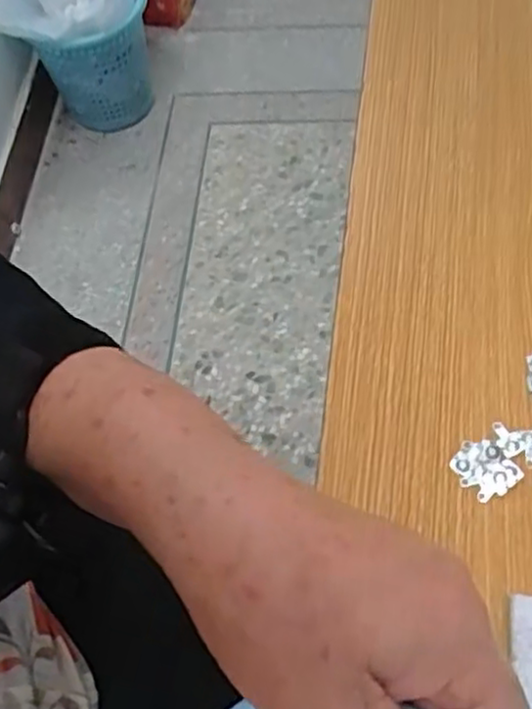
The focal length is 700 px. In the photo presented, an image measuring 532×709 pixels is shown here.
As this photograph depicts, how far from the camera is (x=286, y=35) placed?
1.830 metres

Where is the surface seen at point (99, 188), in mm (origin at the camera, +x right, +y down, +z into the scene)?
(-345, -346, 1475)

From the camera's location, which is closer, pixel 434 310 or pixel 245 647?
pixel 245 647

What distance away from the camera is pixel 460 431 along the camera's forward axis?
29.9cm

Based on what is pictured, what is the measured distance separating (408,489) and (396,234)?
136mm

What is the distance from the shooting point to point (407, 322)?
0.330m

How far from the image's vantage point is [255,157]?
4.975 ft

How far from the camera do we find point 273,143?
1.537m

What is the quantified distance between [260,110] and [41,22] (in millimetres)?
526

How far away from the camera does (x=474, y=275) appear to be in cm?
33.7

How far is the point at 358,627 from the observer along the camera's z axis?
19.0 cm

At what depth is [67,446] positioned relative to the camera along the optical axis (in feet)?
0.778

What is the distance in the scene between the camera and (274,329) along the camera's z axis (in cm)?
122.4

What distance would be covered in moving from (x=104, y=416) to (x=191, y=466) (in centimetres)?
3.6

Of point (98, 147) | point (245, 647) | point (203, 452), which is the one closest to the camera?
point (245, 647)

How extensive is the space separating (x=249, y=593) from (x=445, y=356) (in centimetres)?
16.5

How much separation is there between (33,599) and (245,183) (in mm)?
1242

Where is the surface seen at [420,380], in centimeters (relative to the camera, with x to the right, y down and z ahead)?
(6.9, 1.2, 31.3)

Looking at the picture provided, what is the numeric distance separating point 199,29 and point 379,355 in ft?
5.868

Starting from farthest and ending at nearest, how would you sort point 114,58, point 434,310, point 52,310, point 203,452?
point 114,58
point 434,310
point 52,310
point 203,452

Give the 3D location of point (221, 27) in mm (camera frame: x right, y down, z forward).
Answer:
(-117, -869, 1878)

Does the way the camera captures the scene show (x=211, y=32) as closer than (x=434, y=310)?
No

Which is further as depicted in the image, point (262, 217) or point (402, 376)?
point (262, 217)
